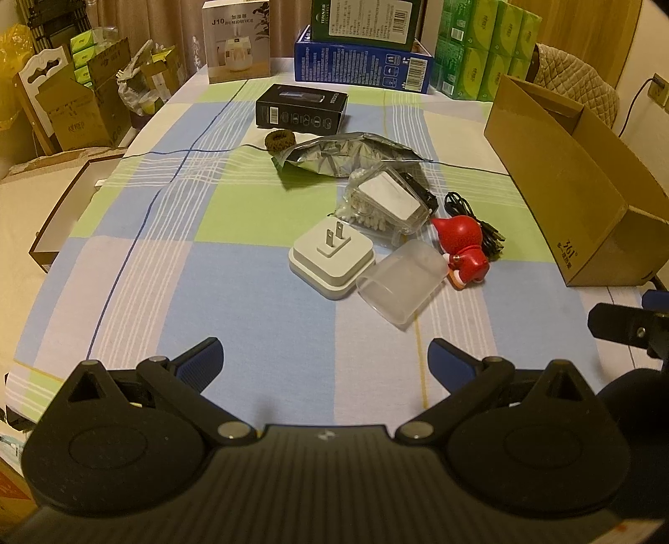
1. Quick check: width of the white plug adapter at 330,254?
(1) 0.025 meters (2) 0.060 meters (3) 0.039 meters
2
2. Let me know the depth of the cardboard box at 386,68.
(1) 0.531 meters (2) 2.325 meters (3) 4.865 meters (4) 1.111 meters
1
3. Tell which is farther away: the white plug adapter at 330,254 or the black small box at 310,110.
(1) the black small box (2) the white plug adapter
1
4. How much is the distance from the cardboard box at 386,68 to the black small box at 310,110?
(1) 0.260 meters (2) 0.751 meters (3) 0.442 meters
1
